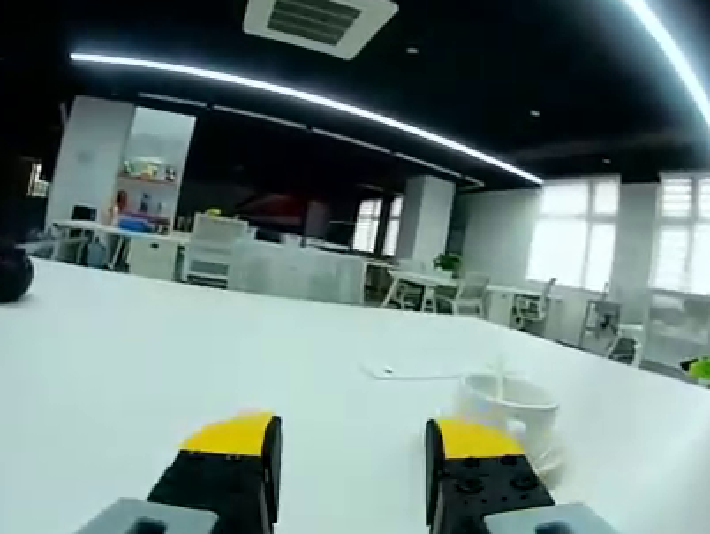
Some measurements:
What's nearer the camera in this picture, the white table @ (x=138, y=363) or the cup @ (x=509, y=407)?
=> cup
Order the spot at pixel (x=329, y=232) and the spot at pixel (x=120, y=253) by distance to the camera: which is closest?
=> spot at pixel (x=120, y=253)
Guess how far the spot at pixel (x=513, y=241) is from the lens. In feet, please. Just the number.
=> 18.9
